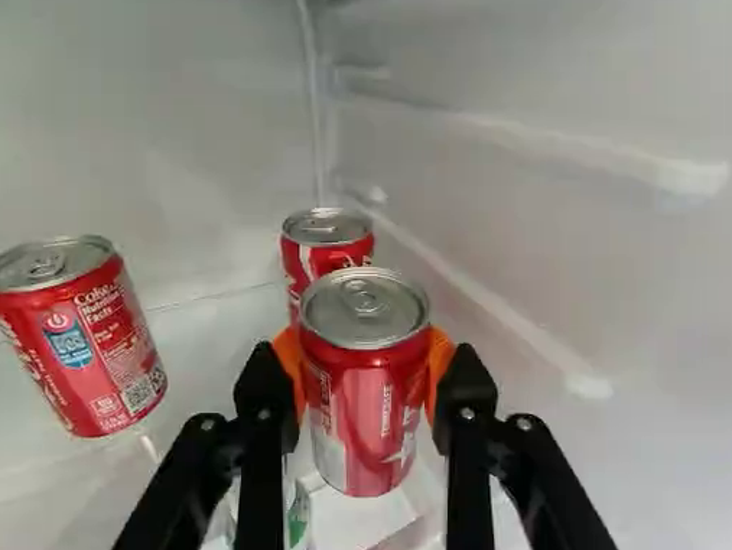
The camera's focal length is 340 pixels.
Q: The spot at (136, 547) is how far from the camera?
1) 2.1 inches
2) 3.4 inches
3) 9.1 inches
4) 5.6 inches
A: 2
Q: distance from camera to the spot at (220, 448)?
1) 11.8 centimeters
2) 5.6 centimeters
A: 1
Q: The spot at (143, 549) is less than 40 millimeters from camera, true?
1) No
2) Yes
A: 1
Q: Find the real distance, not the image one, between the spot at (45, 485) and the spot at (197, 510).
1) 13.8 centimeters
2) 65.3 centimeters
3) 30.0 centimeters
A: 2
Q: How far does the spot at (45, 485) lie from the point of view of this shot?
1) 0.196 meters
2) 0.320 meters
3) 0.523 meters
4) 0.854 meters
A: 3
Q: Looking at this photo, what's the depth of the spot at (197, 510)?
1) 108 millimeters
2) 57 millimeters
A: 1
